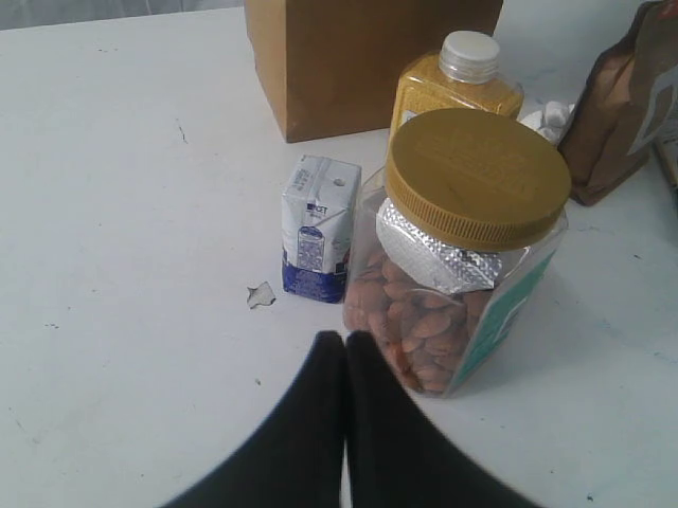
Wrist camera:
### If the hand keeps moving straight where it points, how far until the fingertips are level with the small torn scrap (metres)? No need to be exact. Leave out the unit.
0.24

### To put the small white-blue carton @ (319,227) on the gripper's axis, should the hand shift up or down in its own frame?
down

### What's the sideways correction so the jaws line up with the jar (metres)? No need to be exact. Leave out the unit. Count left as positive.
-0.06

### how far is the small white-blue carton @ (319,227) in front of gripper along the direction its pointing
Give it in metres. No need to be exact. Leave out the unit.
0.21

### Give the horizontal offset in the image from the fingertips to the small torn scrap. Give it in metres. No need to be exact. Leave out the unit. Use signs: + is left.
+0.06

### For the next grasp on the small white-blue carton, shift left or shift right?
left

